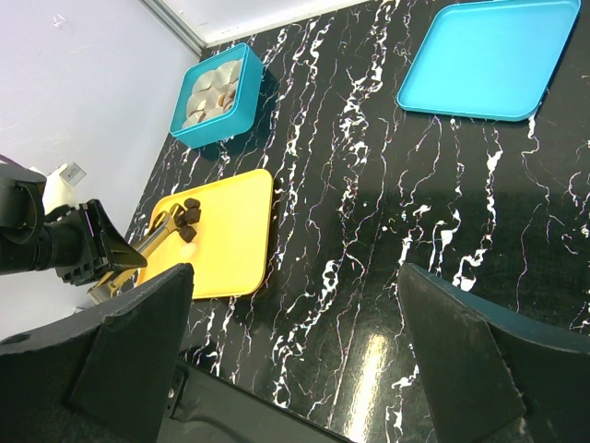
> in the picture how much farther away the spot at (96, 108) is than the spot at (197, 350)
Something like 214 millimetres.
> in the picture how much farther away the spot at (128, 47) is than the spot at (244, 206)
Something like 198 millimetres.
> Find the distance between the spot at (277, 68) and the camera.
Estimated at 740 millimetres.
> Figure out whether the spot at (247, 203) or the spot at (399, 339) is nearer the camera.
The nearer one is the spot at (399, 339).
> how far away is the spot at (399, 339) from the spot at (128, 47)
855 millimetres
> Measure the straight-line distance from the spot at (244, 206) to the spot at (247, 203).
I get 7 millimetres.
